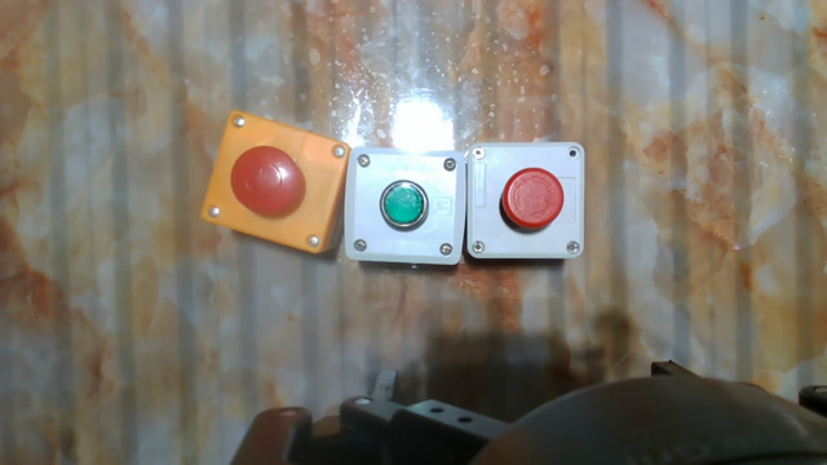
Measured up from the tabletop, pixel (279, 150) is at 8 cm.
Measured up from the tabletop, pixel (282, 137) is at 6 cm.
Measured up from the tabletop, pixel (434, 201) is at 7 cm.
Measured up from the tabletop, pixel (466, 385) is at 0 cm.
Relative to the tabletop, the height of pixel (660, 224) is 0 cm.
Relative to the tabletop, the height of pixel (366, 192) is 7 cm.
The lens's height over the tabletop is 43 cm.
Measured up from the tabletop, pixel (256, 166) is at 9 cm.
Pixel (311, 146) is 7 cm above the tabletop.
